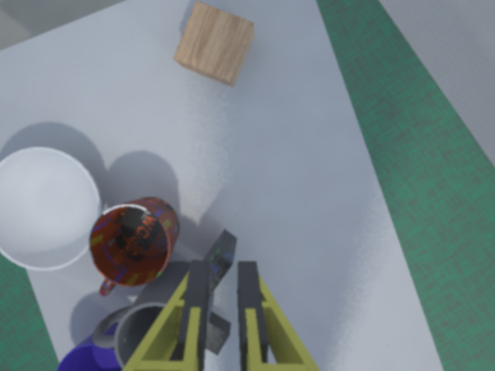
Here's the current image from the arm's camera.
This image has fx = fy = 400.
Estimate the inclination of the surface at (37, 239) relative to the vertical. 48 deg
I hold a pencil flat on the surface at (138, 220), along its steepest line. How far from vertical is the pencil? 90 deg
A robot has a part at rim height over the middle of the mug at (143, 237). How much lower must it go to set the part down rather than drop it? 2.8in
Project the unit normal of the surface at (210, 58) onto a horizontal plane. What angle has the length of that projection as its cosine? 90 deg
